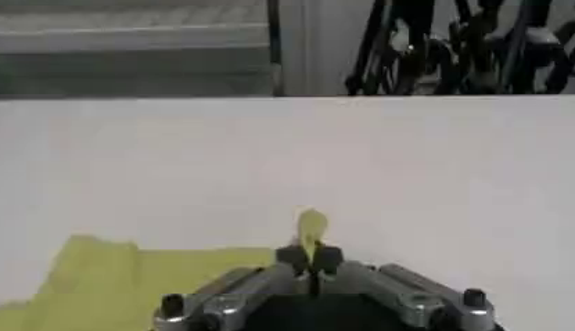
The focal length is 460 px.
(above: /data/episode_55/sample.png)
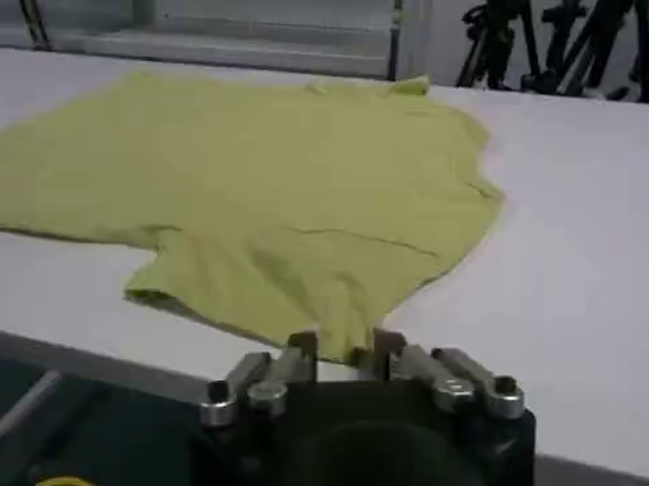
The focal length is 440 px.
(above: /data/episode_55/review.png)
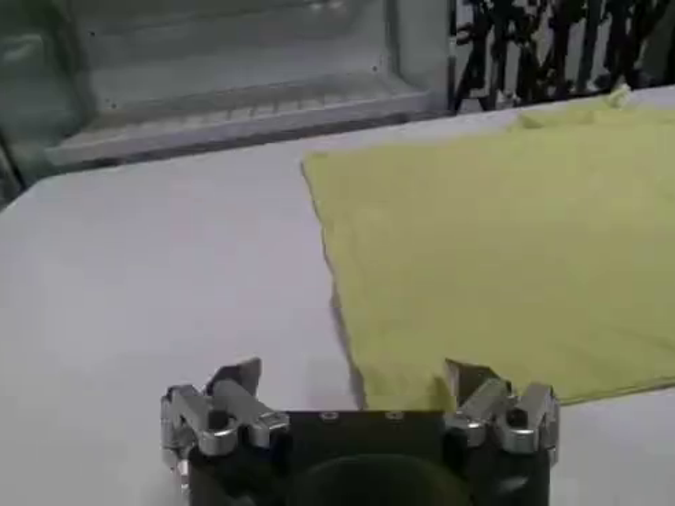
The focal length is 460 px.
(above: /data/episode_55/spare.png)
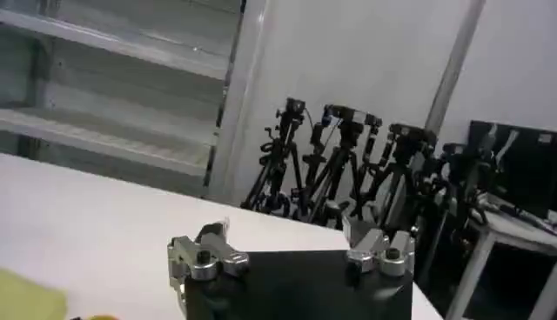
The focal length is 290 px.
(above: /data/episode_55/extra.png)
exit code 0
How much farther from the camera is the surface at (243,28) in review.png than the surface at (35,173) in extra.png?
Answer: 84.6 cm.
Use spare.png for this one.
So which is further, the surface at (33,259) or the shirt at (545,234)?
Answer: The surface at (33,259).
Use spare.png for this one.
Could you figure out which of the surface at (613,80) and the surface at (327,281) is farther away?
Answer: The surface at (613,80).
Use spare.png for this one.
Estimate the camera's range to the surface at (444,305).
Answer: 28.4 cm.
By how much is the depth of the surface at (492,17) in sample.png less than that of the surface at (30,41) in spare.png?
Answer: 19.4 cm.
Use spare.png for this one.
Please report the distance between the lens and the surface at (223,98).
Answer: 125.7 cm.
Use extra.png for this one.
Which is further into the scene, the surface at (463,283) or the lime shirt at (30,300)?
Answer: The surface at (463,283).
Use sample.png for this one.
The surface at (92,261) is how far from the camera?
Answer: 22.6 cm.
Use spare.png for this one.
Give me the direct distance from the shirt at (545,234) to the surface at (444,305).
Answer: 12.0 cm.
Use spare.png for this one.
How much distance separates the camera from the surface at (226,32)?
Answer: 127.1 cm.
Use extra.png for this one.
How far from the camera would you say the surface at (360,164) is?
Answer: 140.2 cm.
